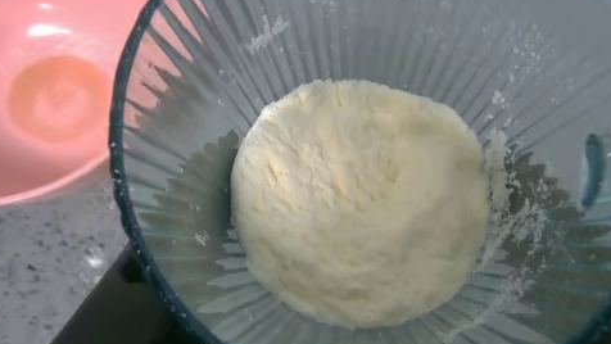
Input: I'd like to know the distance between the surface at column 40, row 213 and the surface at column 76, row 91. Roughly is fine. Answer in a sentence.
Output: The segment joining the surface at column 40, row 213 and the surface at column 76, row 91 has a length of 7 cm.
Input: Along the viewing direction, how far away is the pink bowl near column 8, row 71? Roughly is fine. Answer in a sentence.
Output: The pink bowl near column 8, row 71 lies at roughly 25 cm from the camera.
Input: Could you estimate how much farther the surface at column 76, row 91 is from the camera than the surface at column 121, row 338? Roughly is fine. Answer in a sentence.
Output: The depth of the surface at column 76, row 91 minus the depth of the surface at column 121, row 338 comes out to 19 cm.
